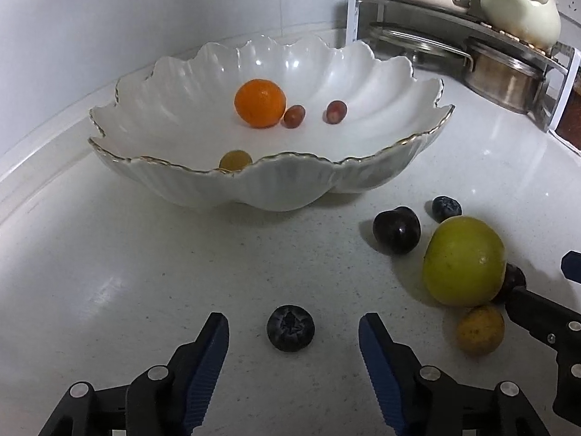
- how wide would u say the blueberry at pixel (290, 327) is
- 0.9 inches or so.
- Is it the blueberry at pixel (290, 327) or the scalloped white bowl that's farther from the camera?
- Looks like the scalloped white bowl.
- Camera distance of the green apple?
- The depth is 4.5 inches.
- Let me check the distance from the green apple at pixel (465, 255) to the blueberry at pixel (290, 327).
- Around 3.5 inches.
